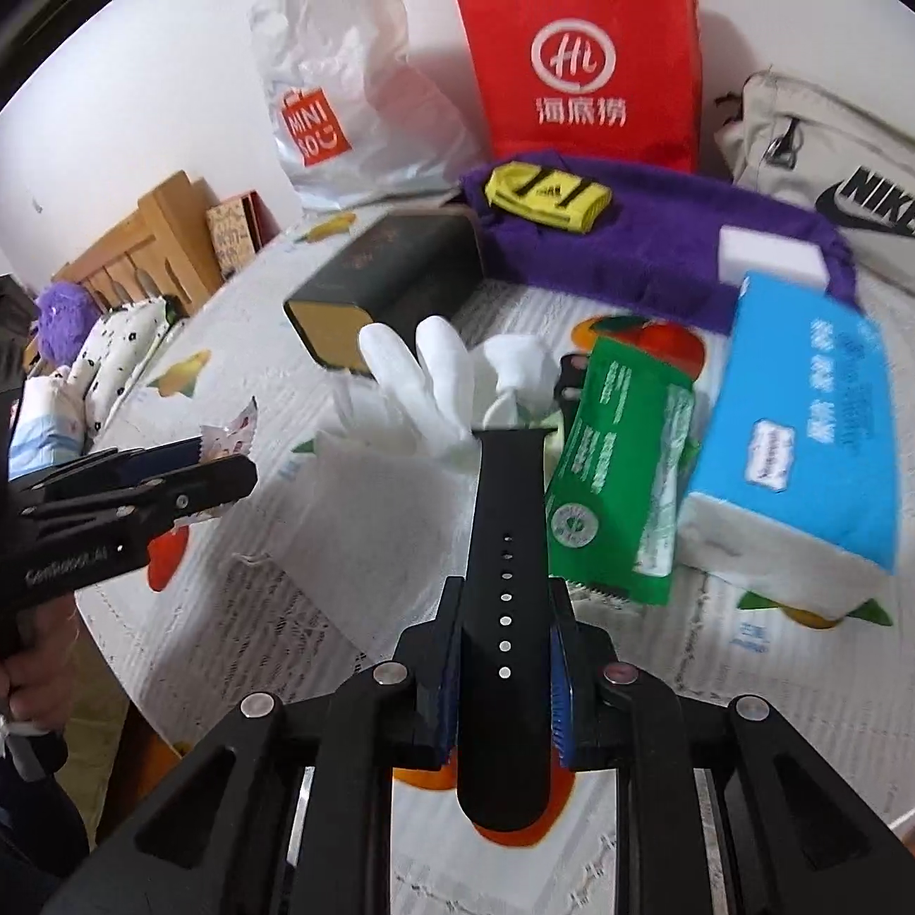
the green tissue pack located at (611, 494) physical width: 49 mm.
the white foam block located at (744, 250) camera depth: 239 mm.
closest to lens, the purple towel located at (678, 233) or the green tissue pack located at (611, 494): The green tissue pack.
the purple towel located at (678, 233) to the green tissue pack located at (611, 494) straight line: 281 mm.
